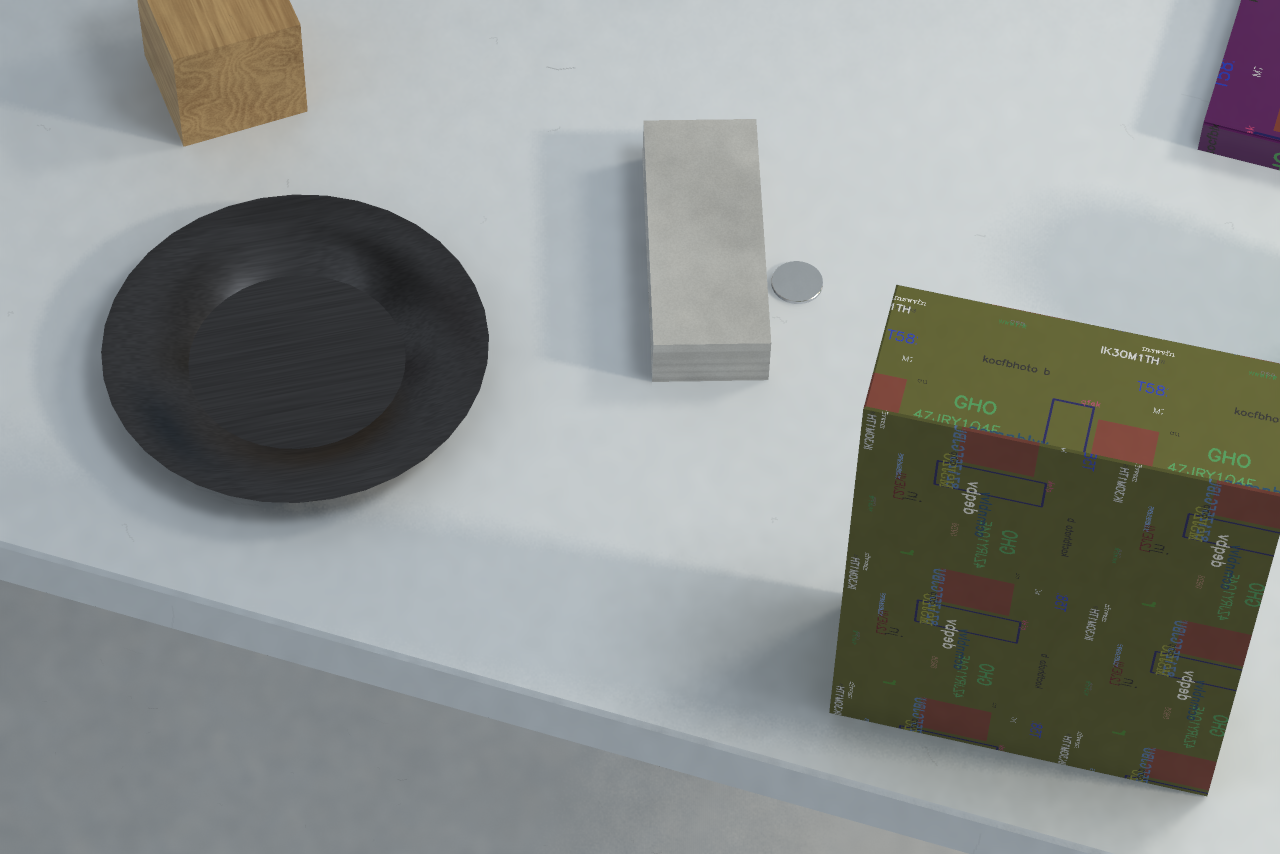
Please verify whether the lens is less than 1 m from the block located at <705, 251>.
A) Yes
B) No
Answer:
B
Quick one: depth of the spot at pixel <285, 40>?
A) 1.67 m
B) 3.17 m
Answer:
A
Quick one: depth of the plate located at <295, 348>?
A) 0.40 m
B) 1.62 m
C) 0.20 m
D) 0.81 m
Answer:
B
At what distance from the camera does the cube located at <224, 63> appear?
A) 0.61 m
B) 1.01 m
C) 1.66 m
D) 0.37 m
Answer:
C
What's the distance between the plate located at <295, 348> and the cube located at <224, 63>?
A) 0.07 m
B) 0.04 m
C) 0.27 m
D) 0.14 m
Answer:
D
